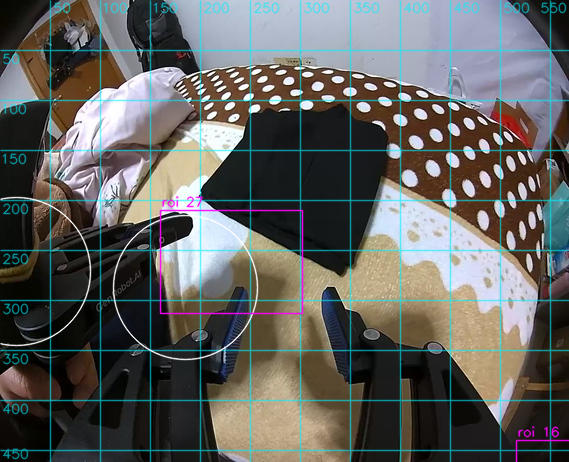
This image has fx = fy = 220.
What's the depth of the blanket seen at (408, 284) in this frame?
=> 205 mm.
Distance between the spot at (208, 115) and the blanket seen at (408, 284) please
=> 478 mm.
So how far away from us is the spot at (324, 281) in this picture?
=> 226 mm.
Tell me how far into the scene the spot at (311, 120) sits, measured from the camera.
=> 299 mm.
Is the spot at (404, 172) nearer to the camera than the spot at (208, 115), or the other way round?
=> The spot at (404, 172).
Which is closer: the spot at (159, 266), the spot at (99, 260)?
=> The spot at (99, 260).
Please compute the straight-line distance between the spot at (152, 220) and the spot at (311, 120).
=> 269 mm.
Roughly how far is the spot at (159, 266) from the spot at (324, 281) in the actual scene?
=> 222 mm.
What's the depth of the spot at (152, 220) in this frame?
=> 142 mm.
